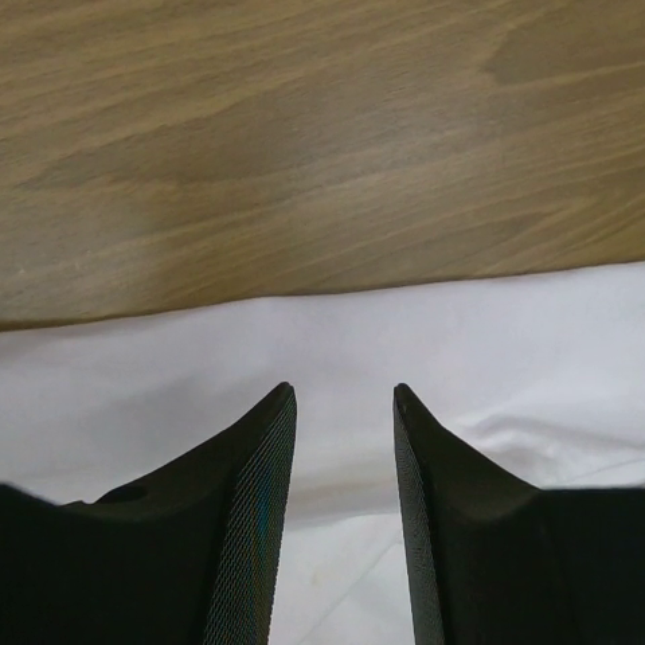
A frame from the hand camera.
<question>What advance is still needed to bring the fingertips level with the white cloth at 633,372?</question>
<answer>8.5cm</answer>
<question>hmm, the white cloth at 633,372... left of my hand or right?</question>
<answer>right</answer>
